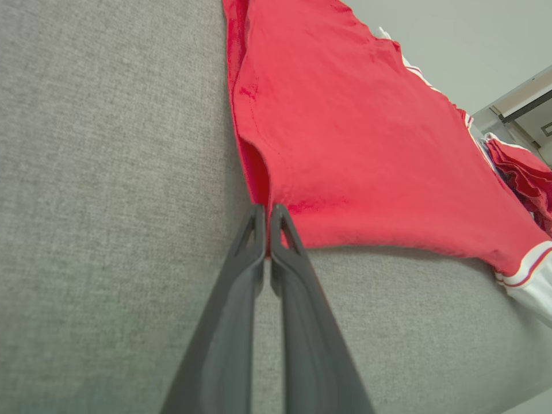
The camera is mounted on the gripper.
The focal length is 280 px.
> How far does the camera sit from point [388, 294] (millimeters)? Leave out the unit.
179
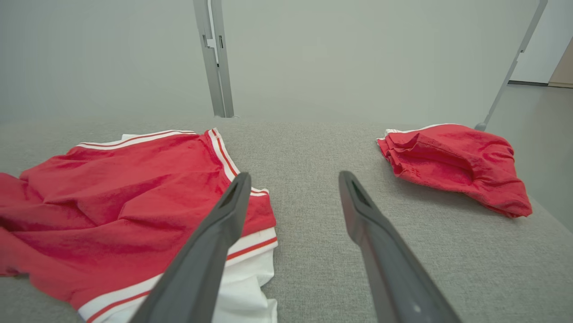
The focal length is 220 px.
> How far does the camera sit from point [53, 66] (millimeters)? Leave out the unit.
733
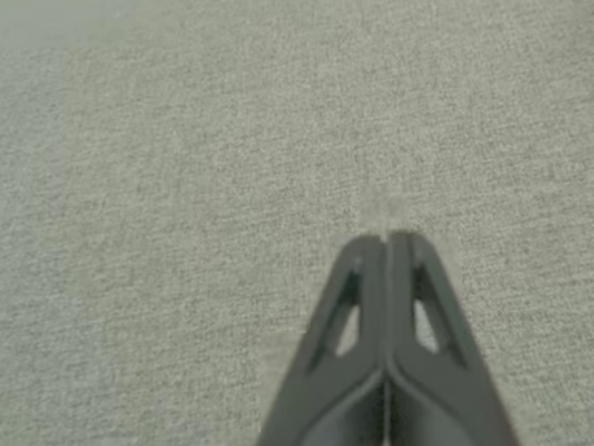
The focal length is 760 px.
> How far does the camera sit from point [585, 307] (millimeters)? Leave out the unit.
192
